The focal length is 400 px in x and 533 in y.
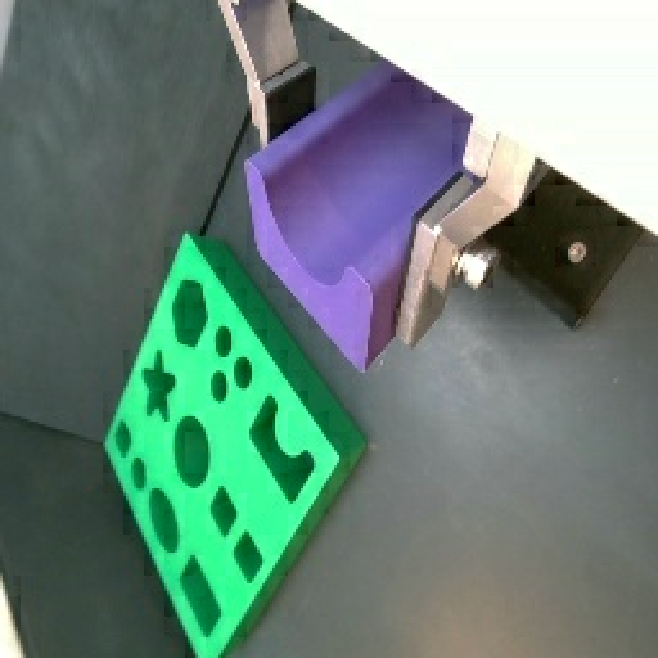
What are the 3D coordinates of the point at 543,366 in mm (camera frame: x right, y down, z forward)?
(153, 18, 275)

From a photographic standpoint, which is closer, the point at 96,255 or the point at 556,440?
the point at 556,440

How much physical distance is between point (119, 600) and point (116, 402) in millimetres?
178

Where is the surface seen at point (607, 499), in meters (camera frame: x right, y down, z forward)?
(0.184, 0.081, 0.255)

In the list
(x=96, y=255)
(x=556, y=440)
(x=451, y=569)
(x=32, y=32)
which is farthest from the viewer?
(x=96, y=255)

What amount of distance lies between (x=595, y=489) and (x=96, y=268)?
0.486 metres

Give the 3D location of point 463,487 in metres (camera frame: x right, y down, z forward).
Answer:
(0.108, 0.088, 0.303)

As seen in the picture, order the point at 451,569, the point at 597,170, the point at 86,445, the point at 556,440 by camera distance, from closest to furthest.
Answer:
the point at 597,170 → the point at 556,440 → the point at 451,569 → the point at 86,445

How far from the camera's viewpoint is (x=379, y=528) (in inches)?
13.41

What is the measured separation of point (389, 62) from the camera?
162 mm

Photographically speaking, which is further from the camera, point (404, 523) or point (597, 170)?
point (404, 523)

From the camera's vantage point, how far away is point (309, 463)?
375 mm

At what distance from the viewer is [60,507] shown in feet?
1.525

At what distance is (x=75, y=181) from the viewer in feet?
1.345

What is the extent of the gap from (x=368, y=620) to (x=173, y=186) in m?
0.372

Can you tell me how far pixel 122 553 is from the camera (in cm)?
46.5

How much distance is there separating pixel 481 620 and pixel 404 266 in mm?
263

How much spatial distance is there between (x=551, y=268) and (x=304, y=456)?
0.234m

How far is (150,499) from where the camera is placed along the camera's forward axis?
430mm

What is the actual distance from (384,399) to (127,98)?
0.327 meters

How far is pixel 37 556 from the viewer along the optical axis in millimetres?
425

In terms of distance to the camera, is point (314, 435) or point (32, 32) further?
point (32, 32)

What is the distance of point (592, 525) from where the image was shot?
0.260 metres
